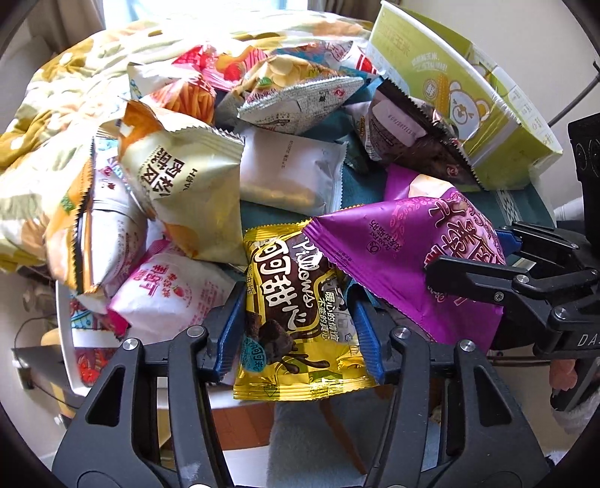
1. Give the depth of the spot at pixel (276, 246) relative to the camera. Answer in millimeters. Answer in a sentence.
The z-distance from the camera to the spot at pixel (276, 246) is 128 millimeters.
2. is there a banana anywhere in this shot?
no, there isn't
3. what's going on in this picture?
black gripper jaws with blue pads are around a yellow and brown snack packet, with a pile of other colorful snack bags, a green tub with a bear on it and a patterned quilt behind, and another gripper by a purple bag on the right.
4. How far away does the spot at pixel (483, 252) sit from the point where this was shot in millimeters? Answer in a sentence.
As far as I can tell, the spot at pixel (483, 252) is 98 millimeters from the camera.
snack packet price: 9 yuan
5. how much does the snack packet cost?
9 yuan
6. how far away is the yellow bag at (296, 319) from the camera in this shot
Answer in millimeters. Answer in a sentence.
Along the camera's viewing axis, the yellow bag at (296, 319) is 110 millimeters out.
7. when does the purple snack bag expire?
can't tell from the photo
